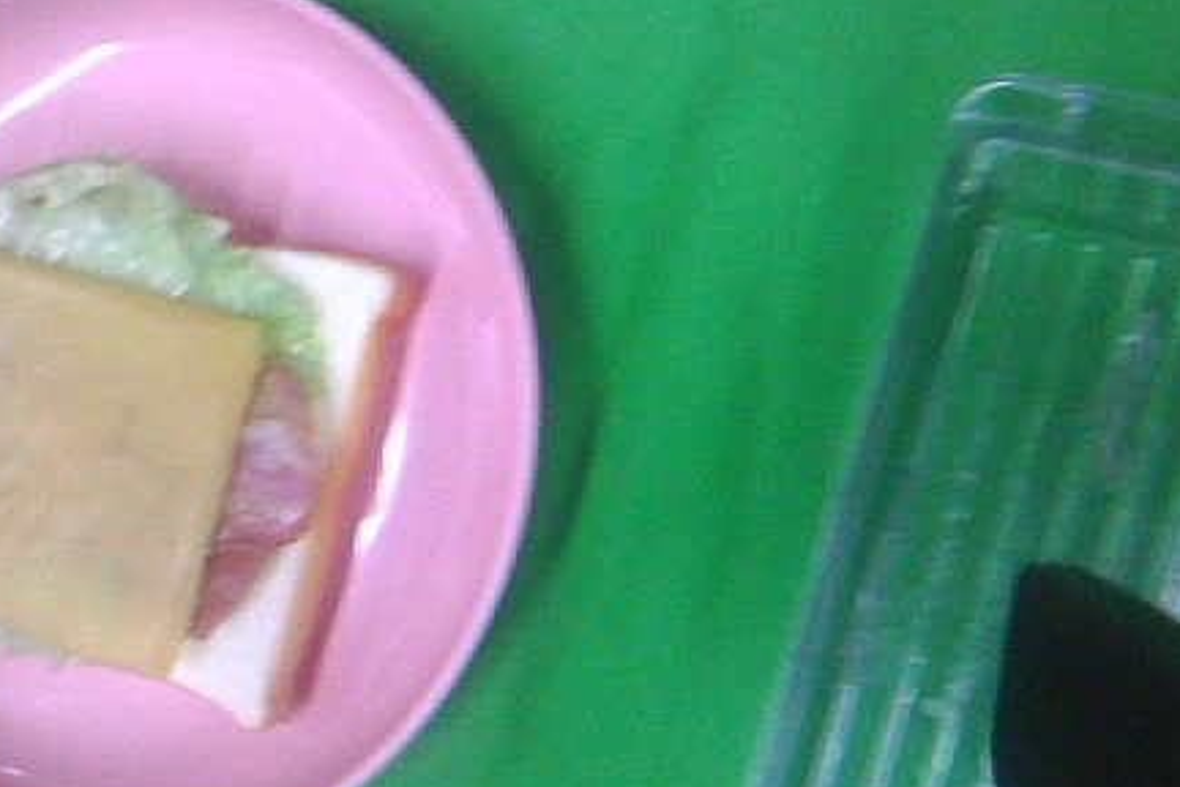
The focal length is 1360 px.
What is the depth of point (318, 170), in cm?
33.5
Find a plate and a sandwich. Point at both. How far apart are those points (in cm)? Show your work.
Plate: at (198, 69), depth ≈ 34.3 cm
Sandwich: at (88, 422), depth ≈ 31.2 cm
Gap across the image ≈ 8.8 cm
Depth gap = 34.3 - 31.2 = 3.1 cm
Total distance = √(gap across the image² + depth gap²) = √(8.8² + 3.1²) = 9.3 cm
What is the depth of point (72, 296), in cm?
31.7
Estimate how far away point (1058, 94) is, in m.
0.307
